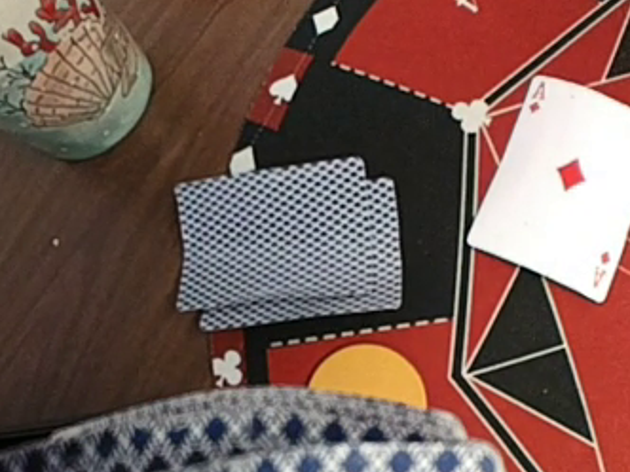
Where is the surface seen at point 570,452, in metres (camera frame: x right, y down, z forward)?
(0.099, 0.079, 0.221)

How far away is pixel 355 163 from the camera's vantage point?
0.267m

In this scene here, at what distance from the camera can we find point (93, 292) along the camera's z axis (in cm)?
29.6

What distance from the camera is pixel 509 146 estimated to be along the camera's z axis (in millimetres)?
261

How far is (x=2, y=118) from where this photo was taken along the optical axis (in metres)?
0.259

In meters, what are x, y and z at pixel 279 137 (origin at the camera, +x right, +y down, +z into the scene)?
(-0.016, -0.045, 0.290)

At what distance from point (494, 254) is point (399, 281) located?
0.130 ft

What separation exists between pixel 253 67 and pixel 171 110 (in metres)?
0.046

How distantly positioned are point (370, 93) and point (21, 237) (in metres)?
0.195

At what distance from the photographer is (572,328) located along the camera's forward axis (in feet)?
0.770

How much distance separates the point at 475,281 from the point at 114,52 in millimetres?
189

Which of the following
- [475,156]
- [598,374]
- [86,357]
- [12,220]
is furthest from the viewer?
[12,220]

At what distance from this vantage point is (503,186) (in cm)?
25.6

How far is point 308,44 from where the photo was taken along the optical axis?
30.2 cm

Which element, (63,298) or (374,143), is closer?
(374,143)

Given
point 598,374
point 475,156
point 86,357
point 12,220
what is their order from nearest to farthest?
point 598,374, point 475,156, point 86,357, point 12,220

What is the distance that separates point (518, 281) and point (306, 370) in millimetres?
93

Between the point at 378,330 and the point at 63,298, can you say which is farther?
the point at 63,298

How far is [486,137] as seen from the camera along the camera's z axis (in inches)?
10.47

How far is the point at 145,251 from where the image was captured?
295mm

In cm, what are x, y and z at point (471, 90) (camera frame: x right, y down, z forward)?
(6.9, -6.6, 27.4)

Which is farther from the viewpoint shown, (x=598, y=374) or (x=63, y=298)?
(x=63, y=298)

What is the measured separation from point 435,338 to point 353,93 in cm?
11.6
